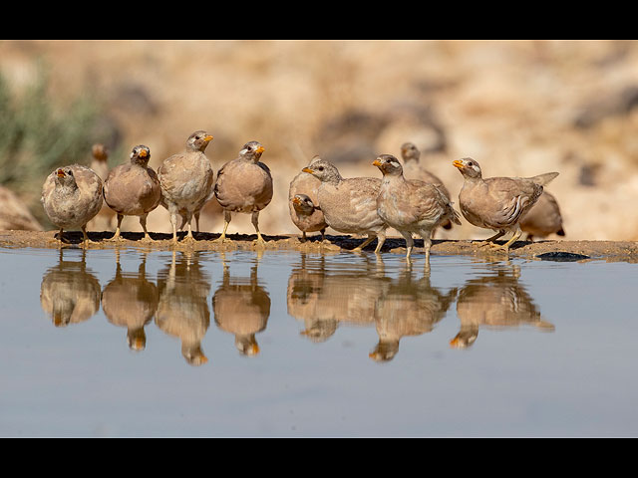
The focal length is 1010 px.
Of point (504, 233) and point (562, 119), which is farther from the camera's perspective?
point (562, 119)

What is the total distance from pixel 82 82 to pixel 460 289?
26.0 meters

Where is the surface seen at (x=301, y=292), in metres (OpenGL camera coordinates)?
(-0.15, -0.45, -8.51)

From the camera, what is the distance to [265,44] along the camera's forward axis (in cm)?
3641

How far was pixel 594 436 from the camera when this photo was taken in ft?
15.1

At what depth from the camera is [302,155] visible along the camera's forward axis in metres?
20.0

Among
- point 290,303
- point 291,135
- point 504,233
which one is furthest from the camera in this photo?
point 291,135

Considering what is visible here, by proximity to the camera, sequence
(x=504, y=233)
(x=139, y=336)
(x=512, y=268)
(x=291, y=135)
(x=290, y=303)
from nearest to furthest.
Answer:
1. (x=139, y=336)
2. (x=290, y=303)
3. (x=512, y=268)
4. (x=504, y=233)
5. (x=291, y=135)

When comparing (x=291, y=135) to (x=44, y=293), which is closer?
(x=44, y=293)

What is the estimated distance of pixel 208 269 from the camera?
33.0ft

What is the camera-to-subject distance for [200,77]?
3412 cm

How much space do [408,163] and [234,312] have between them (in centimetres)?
887

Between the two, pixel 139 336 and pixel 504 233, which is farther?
pixel 504 233

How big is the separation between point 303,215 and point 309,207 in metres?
0.17

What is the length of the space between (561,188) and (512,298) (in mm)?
16139

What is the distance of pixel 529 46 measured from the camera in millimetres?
35531

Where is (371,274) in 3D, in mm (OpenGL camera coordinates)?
(504, -341, -9766)

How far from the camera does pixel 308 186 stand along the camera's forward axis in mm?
13539

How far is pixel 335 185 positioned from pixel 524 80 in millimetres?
22285

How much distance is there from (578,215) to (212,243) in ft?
30.7

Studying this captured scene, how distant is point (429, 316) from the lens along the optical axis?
7.43 m

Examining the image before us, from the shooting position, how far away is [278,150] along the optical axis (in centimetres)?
3034

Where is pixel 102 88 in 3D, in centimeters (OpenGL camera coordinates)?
(-688, 479, -3216)
